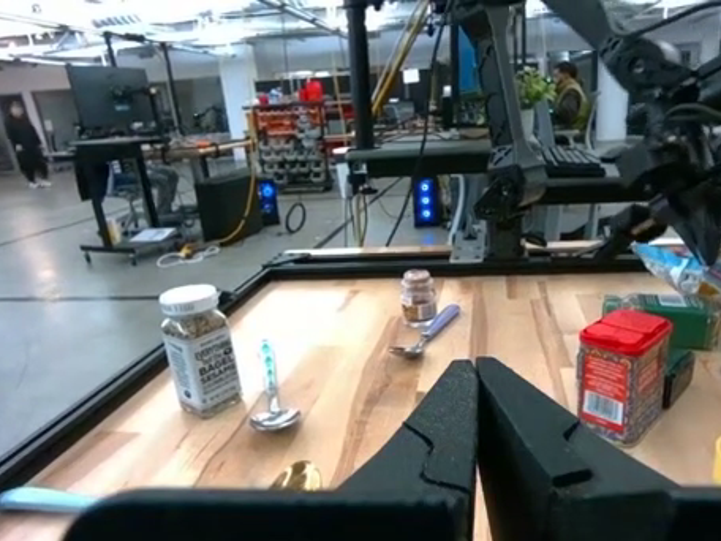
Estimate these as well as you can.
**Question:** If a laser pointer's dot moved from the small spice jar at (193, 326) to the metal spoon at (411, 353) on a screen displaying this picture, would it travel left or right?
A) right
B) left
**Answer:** A

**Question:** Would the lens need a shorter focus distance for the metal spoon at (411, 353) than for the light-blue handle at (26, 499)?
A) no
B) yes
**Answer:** A

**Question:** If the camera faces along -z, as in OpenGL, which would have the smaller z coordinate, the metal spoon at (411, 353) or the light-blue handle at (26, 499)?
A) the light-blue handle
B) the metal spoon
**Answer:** B

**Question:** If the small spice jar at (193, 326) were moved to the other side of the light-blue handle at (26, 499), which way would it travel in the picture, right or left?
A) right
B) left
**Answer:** B

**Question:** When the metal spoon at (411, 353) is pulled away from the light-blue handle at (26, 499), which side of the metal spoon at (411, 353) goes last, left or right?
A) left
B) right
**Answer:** A

